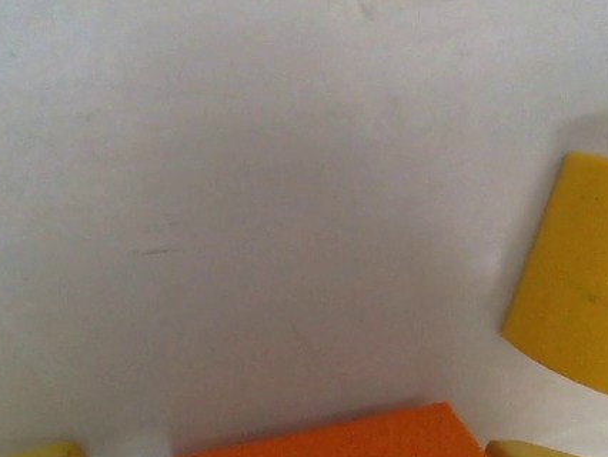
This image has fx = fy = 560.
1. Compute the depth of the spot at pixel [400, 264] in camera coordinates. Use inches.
3.5
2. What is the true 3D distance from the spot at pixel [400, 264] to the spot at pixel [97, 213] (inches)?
1.8
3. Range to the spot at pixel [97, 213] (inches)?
3.1
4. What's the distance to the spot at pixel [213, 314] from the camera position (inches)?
3.4
